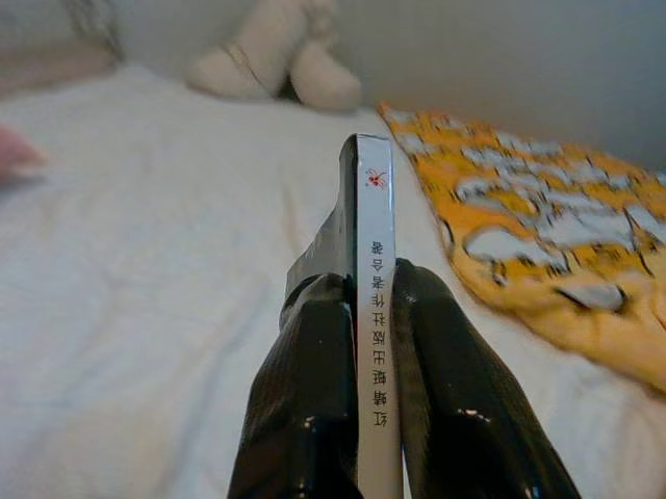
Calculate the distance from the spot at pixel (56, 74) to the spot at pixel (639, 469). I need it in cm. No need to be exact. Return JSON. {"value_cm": 119}
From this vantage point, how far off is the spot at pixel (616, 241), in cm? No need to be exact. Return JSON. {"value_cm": 65}
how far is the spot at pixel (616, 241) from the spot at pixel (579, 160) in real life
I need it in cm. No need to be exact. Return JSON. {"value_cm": 56}
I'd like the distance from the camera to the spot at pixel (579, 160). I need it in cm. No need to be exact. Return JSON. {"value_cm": 111}
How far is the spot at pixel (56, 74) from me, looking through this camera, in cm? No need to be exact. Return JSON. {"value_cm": 95}
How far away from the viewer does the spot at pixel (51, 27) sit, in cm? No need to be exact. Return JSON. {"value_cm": 96}
